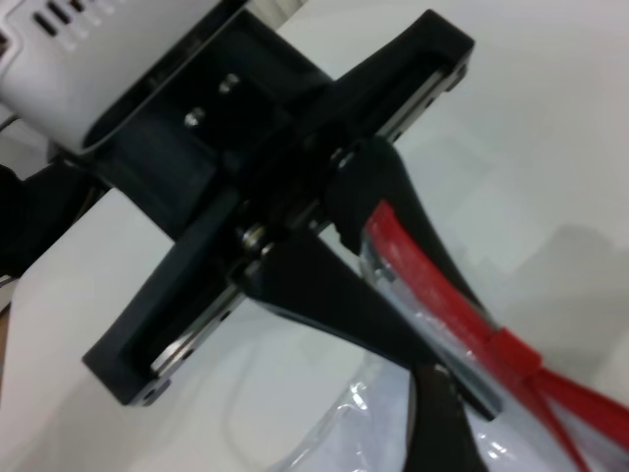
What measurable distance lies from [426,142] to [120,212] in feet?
1.089

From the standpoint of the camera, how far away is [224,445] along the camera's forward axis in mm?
306

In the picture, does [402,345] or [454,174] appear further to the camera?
[454,174]

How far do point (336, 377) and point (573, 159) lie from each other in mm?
144

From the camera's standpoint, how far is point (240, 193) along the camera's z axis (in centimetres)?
12.1

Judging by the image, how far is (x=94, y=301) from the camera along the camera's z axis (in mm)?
491

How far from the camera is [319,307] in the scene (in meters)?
0.123

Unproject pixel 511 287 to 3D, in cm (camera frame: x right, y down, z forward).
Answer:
(8.2, 1.9, 24.4)

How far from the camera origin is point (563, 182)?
0.259 meters

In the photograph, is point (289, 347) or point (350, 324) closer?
point (350, 324)

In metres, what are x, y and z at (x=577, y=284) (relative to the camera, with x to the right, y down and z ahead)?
(0.102, 0.017, 0.229)

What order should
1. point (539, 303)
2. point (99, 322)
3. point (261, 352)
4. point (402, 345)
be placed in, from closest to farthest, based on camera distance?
point (402, 345) → point (539, 303) → point (261, 352) → point (99, 322)

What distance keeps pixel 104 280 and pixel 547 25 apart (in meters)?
0.377

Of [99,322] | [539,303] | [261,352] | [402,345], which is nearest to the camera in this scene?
[402,345]

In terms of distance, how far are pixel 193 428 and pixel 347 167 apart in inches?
9.45

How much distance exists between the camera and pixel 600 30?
0.303 m

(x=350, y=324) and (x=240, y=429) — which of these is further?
(x=240, y=429)

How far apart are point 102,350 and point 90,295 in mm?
397

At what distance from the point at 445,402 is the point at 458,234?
18.4 centimetres

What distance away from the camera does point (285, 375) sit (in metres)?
0.305

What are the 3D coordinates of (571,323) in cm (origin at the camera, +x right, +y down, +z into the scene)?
(9.6, 3.0, 22.0)

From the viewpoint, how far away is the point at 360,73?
0.128m

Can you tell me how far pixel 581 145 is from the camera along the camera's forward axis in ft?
0.871
